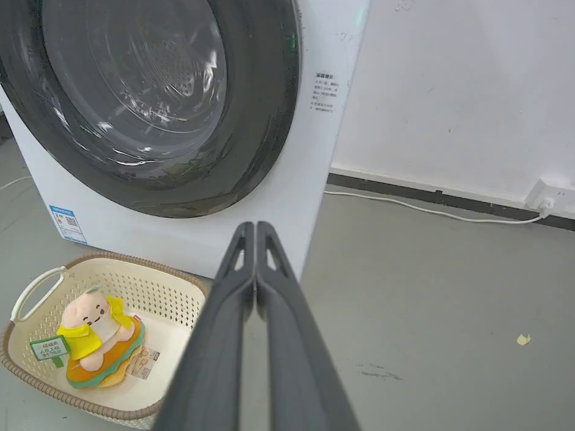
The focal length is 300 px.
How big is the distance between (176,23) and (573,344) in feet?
3.29

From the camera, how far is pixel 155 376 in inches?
20.28

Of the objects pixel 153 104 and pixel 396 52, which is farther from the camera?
pixel 396 52

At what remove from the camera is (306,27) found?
339 millimetres

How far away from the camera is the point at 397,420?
1.778 ft

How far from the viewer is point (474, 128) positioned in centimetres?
89.4

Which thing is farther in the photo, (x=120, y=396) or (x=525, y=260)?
(x=525, y=260)

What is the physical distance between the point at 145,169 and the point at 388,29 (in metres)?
0.69

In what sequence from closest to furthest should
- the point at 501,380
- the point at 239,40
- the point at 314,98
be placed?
1. the point at 239,40
2. the point at 314,98
3. the point at 501,380

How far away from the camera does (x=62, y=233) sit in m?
0.68

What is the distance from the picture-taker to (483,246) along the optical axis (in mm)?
926

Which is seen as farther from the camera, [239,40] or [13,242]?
[13,242]

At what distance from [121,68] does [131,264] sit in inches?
13.41

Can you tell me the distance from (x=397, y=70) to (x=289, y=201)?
0.58 meters

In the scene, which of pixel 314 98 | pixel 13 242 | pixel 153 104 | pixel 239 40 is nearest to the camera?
pixel 239 40

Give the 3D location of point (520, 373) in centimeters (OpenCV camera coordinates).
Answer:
(46.3, 31.5, 63.9)

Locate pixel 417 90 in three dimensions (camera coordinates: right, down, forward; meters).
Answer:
(0.350, -0.342, 0.857)

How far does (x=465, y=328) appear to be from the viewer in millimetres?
707

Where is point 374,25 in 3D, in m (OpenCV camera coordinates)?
(0.219, -0.478, 0.775)

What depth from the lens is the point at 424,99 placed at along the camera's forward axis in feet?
2.85

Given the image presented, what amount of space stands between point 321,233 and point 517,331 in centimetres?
49.2

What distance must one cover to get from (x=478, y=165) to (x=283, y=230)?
0.74 meters

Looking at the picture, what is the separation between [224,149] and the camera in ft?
1.35
